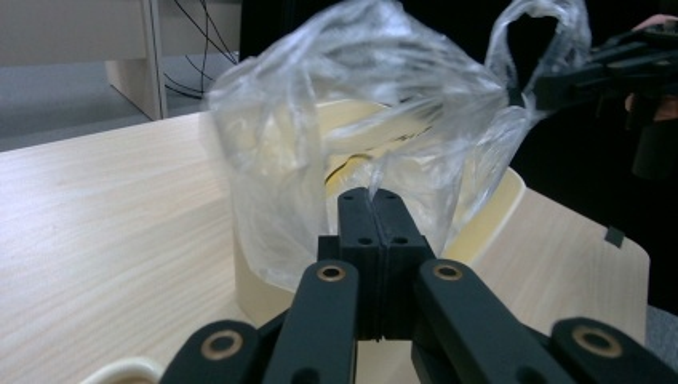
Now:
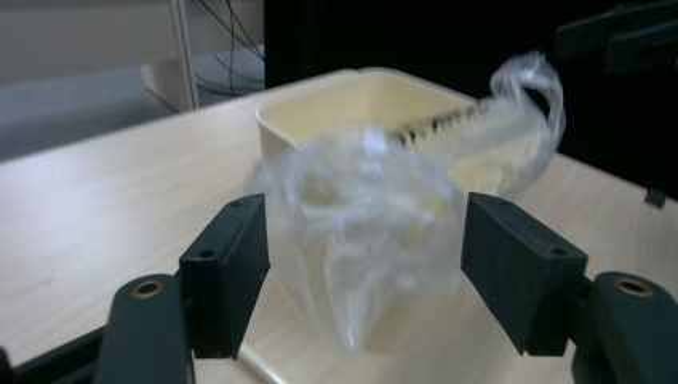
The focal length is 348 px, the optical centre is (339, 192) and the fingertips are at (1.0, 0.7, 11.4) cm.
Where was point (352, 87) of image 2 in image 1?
[339, 107]
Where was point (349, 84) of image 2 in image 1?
[337, 105]
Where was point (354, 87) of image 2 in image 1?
[340, 107]
